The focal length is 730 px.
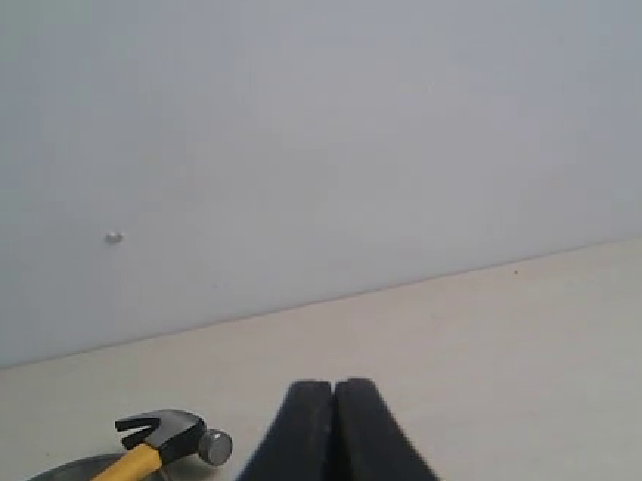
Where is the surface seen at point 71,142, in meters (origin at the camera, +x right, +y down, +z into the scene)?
(-0.250, -0.099, 0.733)

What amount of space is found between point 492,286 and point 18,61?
498 millimetres

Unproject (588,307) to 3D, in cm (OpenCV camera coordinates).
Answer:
(21.4, 5.4, 58.5)

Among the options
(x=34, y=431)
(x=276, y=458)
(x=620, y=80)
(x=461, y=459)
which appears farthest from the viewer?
(x=34, y=431)

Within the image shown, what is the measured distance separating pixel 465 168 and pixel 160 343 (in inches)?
15.15

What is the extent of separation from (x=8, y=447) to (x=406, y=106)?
0.494 meters

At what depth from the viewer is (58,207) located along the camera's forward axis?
30.38 inches

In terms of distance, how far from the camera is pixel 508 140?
64.8 centimetres

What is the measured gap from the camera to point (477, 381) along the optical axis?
1.781 feet

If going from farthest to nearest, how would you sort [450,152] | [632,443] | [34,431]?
[34,431] → [450,152] → [632,443]

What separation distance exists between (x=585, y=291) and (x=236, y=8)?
386mm

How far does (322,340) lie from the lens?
0.684 meters

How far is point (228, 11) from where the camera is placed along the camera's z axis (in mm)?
644

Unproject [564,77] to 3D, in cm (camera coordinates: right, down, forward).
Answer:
(20.6, -13.8, 61.4)

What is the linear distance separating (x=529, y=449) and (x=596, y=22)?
0.347 meters

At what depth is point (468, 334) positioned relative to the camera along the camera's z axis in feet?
1.994

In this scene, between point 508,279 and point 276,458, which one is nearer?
point 276,458

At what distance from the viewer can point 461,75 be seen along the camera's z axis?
63.0 centimetres

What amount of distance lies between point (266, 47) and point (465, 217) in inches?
9.55

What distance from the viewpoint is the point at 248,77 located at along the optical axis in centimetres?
66.7

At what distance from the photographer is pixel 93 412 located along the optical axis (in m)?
0.711

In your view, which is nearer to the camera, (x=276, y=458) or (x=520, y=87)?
(x=276, y=458)

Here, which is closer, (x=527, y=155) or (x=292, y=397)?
(x=292, y=397)
